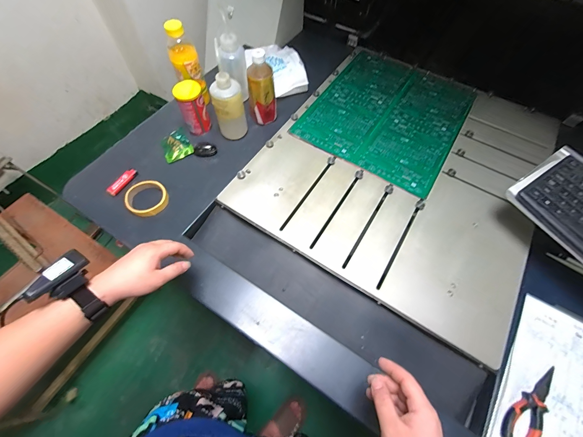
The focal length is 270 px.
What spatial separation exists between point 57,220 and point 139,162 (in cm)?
59.7

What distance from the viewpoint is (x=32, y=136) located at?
1467mm

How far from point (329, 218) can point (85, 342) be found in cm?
118.6

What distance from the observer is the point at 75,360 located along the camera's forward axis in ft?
3.612

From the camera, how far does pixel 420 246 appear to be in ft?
1.905

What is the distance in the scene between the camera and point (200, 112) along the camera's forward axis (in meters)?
0.683

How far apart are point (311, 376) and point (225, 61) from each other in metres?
0.755

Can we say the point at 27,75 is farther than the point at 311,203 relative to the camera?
Yes

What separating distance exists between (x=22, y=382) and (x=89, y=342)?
104.1 cm

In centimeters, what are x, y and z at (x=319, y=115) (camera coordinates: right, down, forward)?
(8.0, -29.4, 76.0)

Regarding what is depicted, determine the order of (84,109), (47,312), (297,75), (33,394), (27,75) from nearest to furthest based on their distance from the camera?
(47,312), (297,75), (33,394), (27,75), (84,109)

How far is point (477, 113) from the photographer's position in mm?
770

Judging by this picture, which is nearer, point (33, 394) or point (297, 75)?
point (297, 75)

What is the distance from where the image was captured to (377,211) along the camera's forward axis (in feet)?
2.031

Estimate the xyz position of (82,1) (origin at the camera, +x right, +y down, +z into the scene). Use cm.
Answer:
(-100.4, -104.3, 128.7)

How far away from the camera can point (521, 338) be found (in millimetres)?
513

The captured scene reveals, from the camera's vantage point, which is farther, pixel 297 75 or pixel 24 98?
pixel 24 98

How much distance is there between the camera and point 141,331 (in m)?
1.284

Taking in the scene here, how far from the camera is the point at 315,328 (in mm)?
506

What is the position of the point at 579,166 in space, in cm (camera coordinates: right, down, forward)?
(55.3, -10.0, 51.4)

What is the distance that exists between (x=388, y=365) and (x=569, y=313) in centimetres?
45.5

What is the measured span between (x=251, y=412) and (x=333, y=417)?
0.341 m

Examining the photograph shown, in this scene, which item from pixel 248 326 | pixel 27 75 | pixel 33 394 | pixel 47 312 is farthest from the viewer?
pixel 27 75
